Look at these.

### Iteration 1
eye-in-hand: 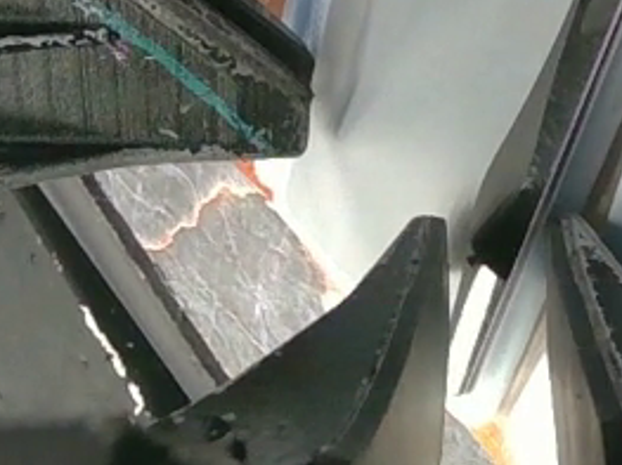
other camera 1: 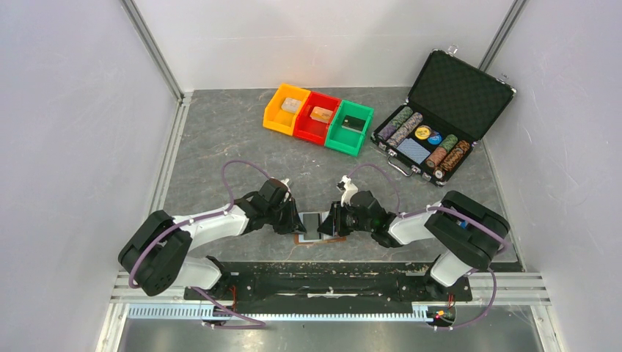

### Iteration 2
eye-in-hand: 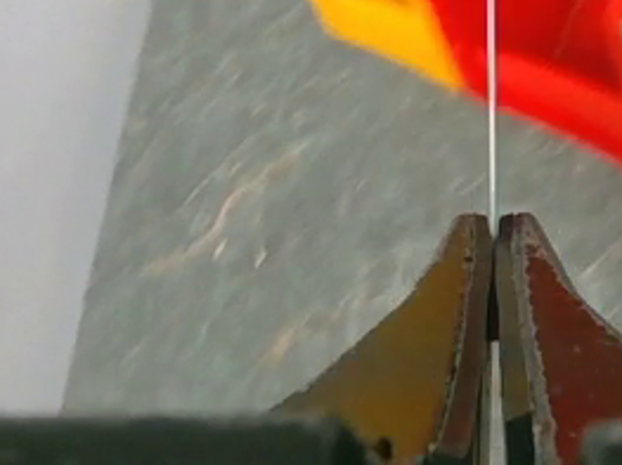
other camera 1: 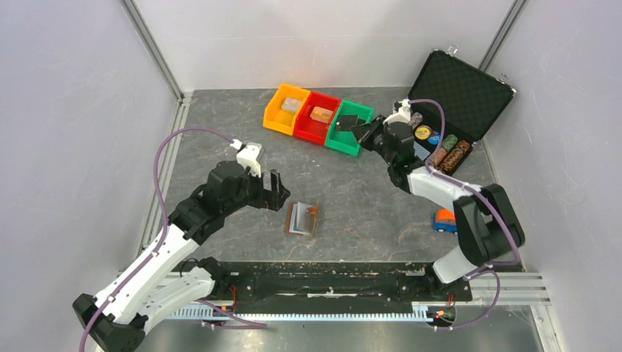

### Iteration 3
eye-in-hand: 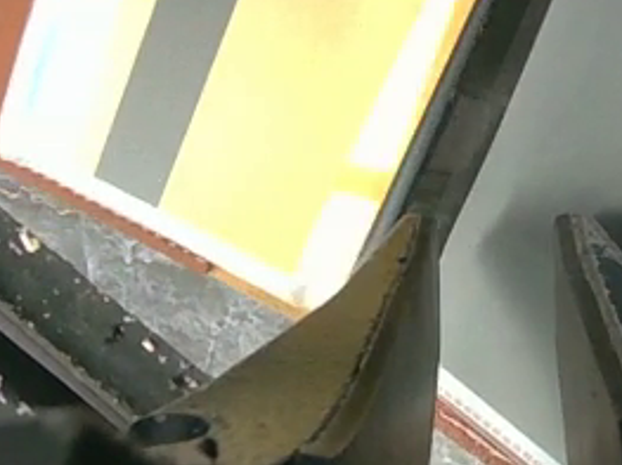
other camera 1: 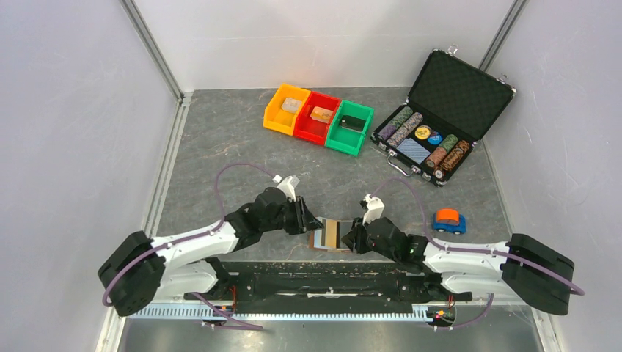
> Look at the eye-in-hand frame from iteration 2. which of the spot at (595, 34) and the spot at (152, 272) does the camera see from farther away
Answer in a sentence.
Of the spot at (595, 34) and the spot at (152, 272), the one sitting further away is the spot at (152, 272).
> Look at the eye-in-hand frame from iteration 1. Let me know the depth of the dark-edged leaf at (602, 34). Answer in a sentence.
Along the camera's viewing axis, the dark-edged leaf at (602, 34) is 12.5 centimeters out.
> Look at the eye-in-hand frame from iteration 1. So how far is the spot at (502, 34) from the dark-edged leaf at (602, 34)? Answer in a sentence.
The 3D distance between the spot at (502, 34) and the dark-edged leaf at (602, 34) comes to 1.8 centimeters.
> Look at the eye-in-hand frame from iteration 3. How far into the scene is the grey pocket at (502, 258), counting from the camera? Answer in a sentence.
From the lens, the grey pocket at (502, 258) is about 15.7 centimeters away.
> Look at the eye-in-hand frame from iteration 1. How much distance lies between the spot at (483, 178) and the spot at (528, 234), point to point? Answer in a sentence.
The spot at (483, 178) and the spot at (528, 234) are 1.1 centimeters apart.
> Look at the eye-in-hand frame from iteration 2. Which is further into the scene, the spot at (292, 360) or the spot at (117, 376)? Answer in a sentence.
Between the spot at (117, 376) and the spot at (292, 360), the one that lies farther from the camera is the spot at (117, 376).
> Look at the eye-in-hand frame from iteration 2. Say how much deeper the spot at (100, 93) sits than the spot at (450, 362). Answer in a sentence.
Behind the spot at (450, 362), at a greater camera distance, sits the spot at (100, 93), by 75.9 centimeters.
